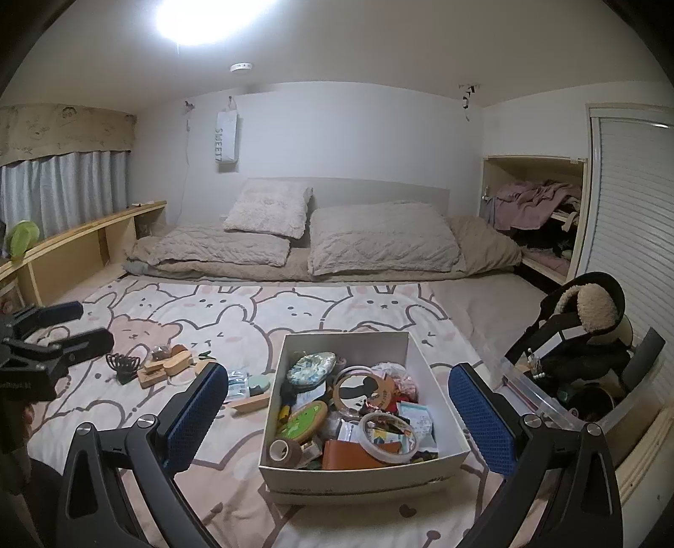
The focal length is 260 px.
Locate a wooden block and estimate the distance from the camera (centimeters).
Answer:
(248, 405), 43.1 centimeters

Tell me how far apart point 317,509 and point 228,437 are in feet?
0.672

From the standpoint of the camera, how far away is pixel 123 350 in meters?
0.542

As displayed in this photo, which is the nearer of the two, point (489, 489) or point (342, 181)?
point (489, 489)

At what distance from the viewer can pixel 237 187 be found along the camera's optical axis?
133.6 centimetres

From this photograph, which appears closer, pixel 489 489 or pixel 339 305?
pixel 489 489

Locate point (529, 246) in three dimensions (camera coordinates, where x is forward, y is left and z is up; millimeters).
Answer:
(1085, -995, 161)

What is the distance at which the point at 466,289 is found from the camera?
0.958 meters

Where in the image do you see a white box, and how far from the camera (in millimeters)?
(359, 475), 229 millimeters

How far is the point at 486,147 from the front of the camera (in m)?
1.256

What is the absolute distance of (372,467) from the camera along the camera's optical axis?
0.244 m

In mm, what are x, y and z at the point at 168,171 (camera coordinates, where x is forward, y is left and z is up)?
(1258, 1018, 635)

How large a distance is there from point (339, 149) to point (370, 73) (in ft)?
1.517

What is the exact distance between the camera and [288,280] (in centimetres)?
105.0

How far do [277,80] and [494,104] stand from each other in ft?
4.004

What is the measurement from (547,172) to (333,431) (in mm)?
1613

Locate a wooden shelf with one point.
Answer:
(83, 244)

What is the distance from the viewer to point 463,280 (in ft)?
3.383

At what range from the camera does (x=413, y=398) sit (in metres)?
0.436

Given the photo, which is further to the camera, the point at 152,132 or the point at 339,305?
the point at 152,132
